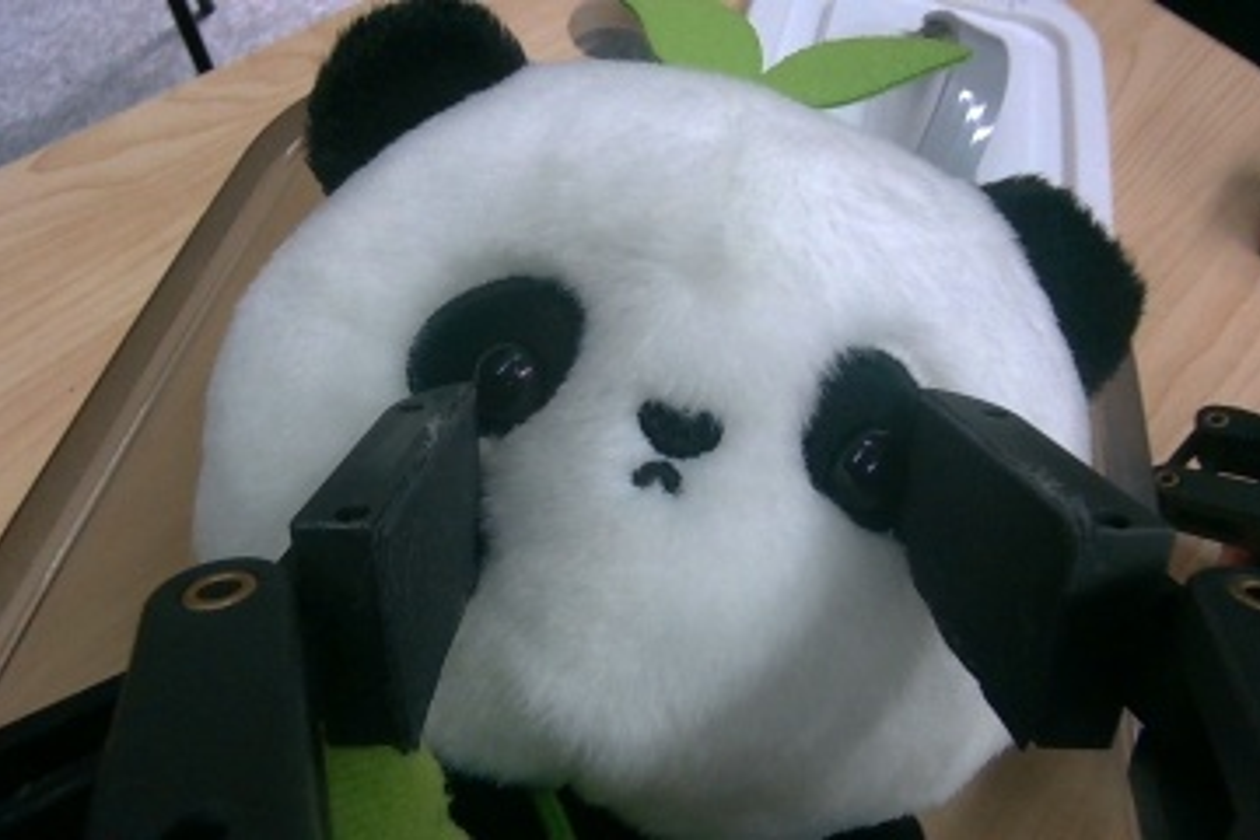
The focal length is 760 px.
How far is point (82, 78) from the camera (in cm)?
112.8
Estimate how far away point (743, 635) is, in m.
0.095
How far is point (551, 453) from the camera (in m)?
0.099
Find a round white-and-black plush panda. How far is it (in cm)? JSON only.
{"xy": [610, 236], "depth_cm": 10.1}
